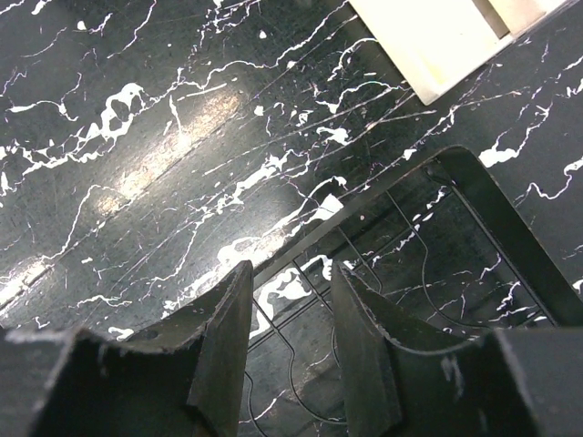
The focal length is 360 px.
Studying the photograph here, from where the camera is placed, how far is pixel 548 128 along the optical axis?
224 mm

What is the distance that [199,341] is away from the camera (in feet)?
0.23

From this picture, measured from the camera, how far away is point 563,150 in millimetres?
225

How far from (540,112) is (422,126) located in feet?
0.24

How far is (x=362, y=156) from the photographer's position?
0.24 m

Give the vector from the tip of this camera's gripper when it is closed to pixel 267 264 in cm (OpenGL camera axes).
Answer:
(-1.8, -1.0, -10.0)

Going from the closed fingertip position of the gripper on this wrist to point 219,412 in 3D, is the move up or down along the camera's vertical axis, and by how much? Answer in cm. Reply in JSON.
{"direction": "down", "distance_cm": 2.5}

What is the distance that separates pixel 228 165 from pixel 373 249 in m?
0.12

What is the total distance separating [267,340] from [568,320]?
0.608 feet

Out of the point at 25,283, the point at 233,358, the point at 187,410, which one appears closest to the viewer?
the point at 187,410

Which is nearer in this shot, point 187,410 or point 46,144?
point 187,410

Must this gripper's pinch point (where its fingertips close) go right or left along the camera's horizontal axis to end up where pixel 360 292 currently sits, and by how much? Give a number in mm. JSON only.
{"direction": "right", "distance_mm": 21}

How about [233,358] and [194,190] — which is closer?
[233,358]

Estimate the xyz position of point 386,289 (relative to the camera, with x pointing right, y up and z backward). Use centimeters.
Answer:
(6.3, -4.6, -24.4)

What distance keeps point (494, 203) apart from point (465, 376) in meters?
0.17

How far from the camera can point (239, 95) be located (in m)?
0.24

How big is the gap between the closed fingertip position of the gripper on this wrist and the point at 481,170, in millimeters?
99

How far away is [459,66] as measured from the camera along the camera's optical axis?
0.22 meters

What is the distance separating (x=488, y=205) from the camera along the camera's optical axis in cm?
19.1

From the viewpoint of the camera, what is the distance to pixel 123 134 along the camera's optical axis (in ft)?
0.81

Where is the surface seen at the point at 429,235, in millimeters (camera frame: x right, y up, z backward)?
(90, -9, -237)

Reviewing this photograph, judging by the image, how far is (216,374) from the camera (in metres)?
0.08

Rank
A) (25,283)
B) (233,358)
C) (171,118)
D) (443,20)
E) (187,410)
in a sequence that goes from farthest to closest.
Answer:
(25,283) → (171,118) → (443,20) → (233,358) → (187,410)

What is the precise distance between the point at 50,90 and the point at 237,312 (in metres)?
0.24

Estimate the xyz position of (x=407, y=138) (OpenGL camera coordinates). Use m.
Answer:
(0.073, 0.054, -0.232)

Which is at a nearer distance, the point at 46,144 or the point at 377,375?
the point at 377,375

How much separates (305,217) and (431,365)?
200mm
